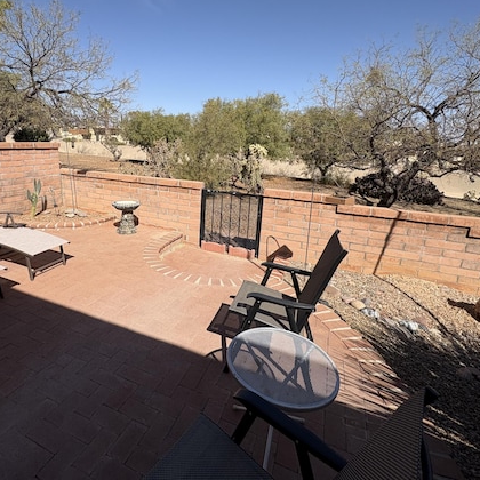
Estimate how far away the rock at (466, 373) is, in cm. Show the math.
Edge pixels: (456, 372), (476, 373)
Physical size ~ 18.9 cm
Apparent size = sqrt((476 - 456)**2 + (373 - 372)**2) = 20 px
Focal length ~ 300 px
Depth = focal length * physical size / apparent size = 300 * 18.9 / 20 = 283.5 cm
